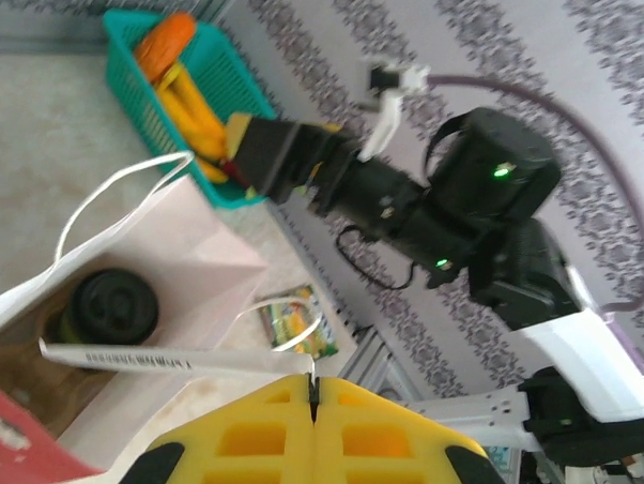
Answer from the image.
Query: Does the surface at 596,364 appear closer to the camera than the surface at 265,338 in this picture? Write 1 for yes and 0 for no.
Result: 1
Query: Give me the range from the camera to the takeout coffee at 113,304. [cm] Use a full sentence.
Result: The camera's distance to the takeout coffee at 113,304 comes out to 41.1 cm.
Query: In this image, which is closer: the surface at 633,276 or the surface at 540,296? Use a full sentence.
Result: Of the surface at 633,276 and the surface at 540,296, the one in front from the camera's view is the surface at 540,296.
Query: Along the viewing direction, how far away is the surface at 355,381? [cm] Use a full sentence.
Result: In this image, the depth of the surface at 355,381 is roughly 80.9 cm.
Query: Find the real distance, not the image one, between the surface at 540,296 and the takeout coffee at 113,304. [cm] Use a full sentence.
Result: The distance from the surface at 540,296 to the takeout coffee at 113,304 is 38.0 cm.
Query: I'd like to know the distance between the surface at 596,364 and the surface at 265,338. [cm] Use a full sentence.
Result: distance from the surface at 596,364 to the surface at 265,338 is roughly 47.0 cm
